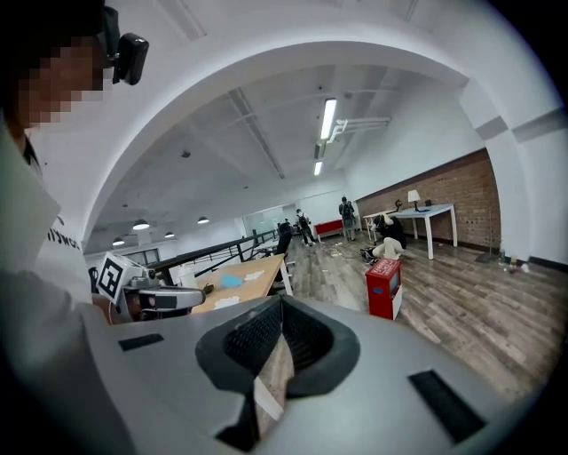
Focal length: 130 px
Q1. Which one is less deep in the scene, the point at (224,201) or the point at (185,179)?
A1. point at (185,179)

Q2. Which one is less deep in the scene, the point at (259,293) or the point at (343,150)?
A2. point at (259,293)

Q3. Which one is less deep in the scene, the point at (328,180) or the point at (328,152)?
A3. point at (328,152)

Q4. What's the camera depth reading for the point at (381,177), in feet?
A4. 10.6

Q5. I'd like to know the distance between the point at (328,180) and the point at (381,177). I need it in feet.
A5. 9.7

